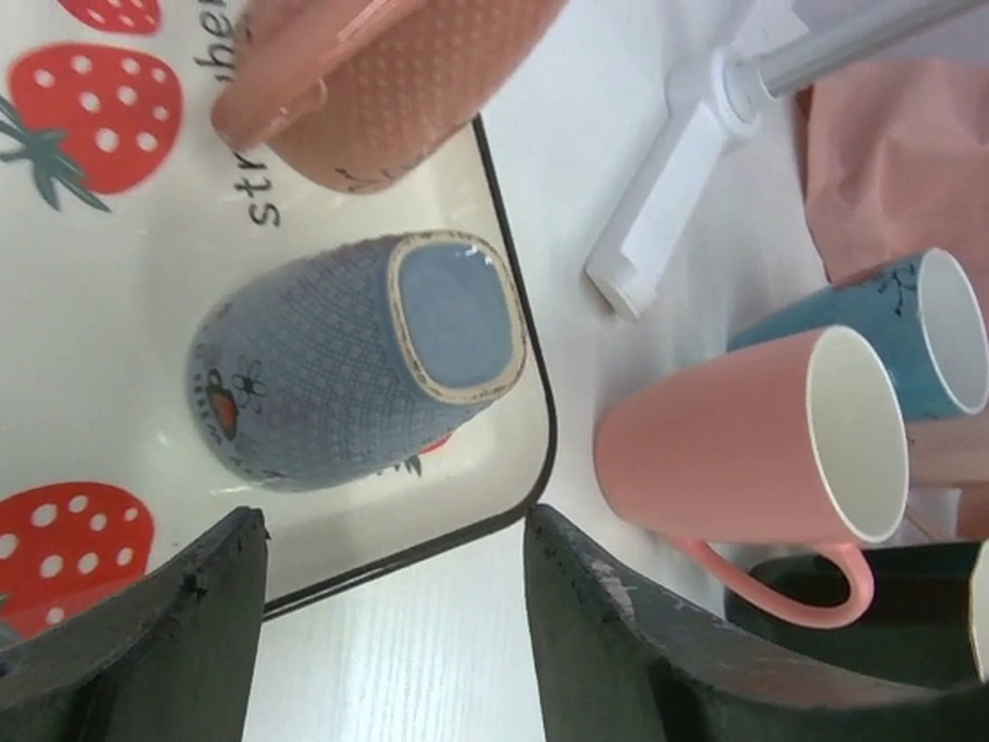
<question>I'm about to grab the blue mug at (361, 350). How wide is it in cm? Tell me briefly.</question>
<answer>5.7 centimeters or so.</answer>
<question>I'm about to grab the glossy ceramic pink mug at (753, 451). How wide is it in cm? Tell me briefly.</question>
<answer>10.5 centimeters or so.</answer>
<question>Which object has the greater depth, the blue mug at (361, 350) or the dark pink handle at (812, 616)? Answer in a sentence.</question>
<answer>I'd go with the dark pink handle.</answer>
